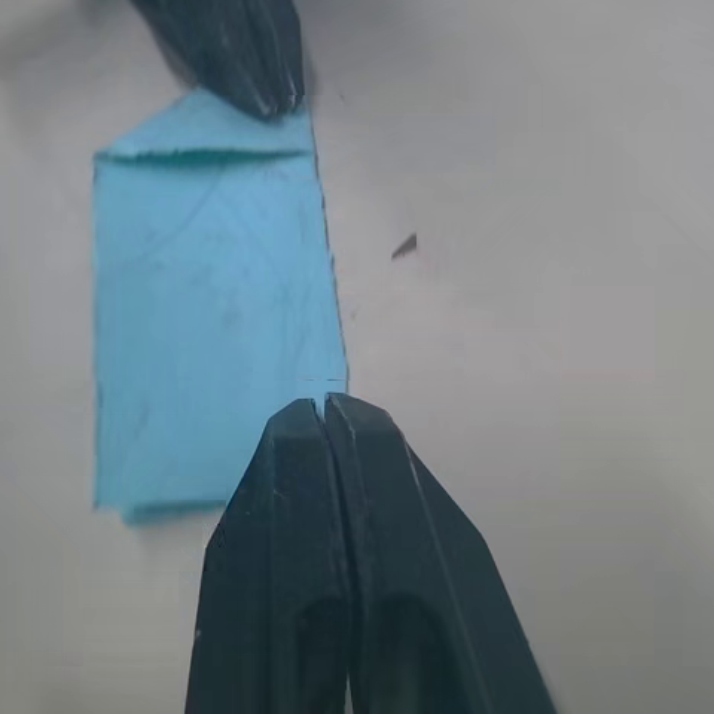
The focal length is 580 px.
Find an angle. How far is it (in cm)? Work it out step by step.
Pixel: (207, 344)
Endpoints: (92, 307), (336, 304)
Size in the image = √((336 − 92)² + (307 − 304)²) = 244 px
Real size ≈ 5.3 cm
Depth = focal length × real size ÷ size in the image = 580 × 5.3 ÷ 244 = 12.6 cm
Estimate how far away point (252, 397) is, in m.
0.11
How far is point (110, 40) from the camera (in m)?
0.17
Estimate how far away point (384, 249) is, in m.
0.13
